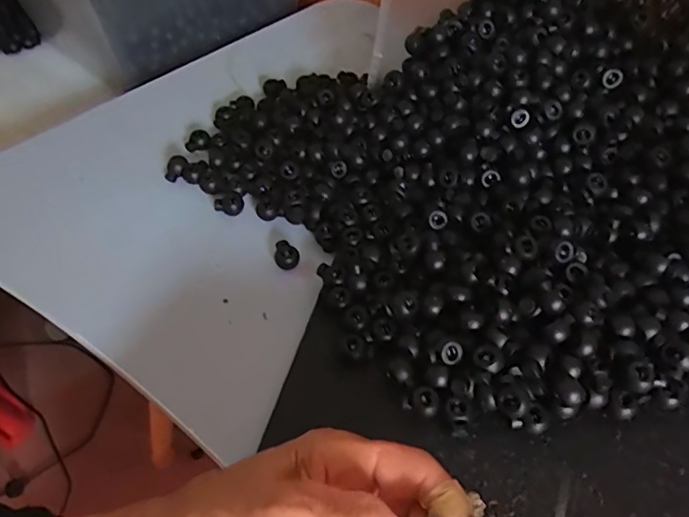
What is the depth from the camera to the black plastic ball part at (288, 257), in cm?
38.8
